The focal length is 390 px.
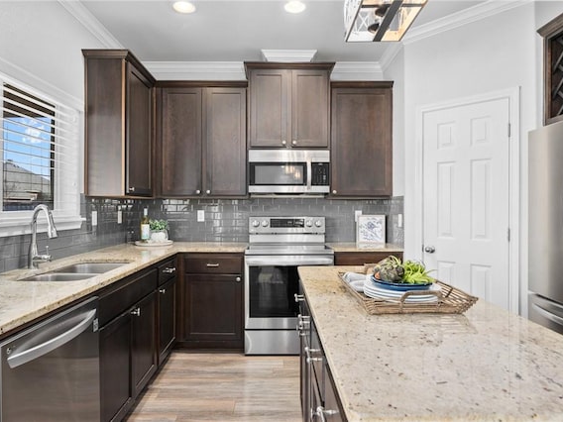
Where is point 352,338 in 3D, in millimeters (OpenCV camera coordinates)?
(194, 349, 1060)

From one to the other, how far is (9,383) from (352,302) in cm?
119

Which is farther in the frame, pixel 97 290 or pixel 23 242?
pixel 23 242

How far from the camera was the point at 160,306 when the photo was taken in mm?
2922

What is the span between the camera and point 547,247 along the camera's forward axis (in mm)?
2317

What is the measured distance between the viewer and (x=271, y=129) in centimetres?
370

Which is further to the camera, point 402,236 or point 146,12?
point 402,236

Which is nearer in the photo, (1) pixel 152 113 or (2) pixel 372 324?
(2) pixel 372 324

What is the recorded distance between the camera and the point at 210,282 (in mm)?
3444

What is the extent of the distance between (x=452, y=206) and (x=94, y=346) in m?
2.70

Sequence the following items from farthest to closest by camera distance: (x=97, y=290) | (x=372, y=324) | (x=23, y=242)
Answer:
(x=23, y=242) → (x=97, y=290) → (x=372, y=324)

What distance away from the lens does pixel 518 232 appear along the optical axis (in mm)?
2832

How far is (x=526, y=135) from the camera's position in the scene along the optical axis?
9.16 ft

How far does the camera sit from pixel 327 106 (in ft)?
12.1

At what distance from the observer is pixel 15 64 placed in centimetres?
221

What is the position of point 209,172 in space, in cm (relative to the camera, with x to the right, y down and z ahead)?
(-70, -37, 377)

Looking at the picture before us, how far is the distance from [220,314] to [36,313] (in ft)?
7.14

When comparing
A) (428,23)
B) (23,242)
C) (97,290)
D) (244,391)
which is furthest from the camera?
(428,23)

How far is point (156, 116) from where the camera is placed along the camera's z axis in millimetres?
3762

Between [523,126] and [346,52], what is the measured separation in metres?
1.75

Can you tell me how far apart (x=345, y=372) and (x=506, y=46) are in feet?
9.88

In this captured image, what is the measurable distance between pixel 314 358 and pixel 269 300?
196cm

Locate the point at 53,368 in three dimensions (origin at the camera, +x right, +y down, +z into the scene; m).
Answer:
(-0.89, 0.61, 1.50)
